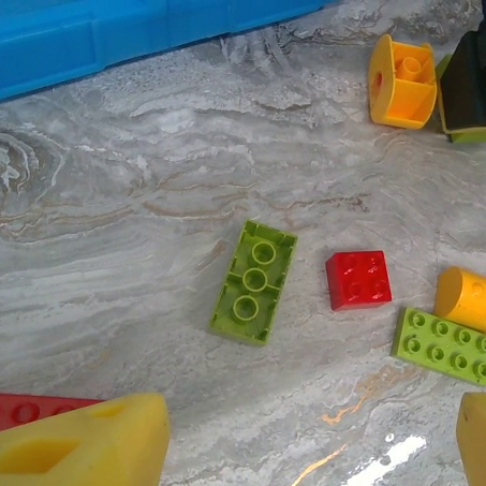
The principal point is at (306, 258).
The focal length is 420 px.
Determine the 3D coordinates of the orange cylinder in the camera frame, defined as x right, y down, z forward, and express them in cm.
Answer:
[10.3, 2.6, 25.0]
